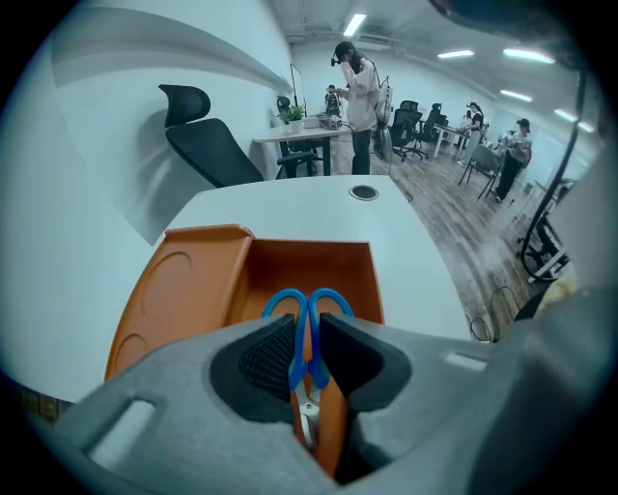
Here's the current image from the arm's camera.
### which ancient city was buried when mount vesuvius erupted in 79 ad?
pompeii

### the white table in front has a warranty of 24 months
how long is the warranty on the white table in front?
24 months

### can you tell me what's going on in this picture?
a gripper is holding blue-handled scissors over an open orange box on a white table, with people and desks in the office behind.

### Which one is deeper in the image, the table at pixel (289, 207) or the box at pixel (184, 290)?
the table

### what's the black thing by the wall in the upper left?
it's an office chair with a headrest.

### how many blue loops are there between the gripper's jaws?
two

